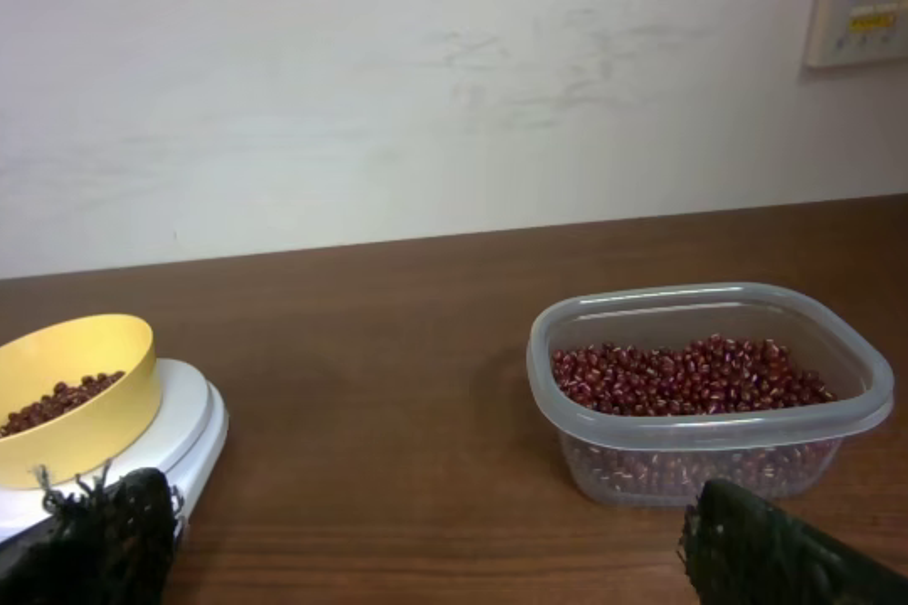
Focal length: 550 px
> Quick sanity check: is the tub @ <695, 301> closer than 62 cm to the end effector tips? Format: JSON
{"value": true}
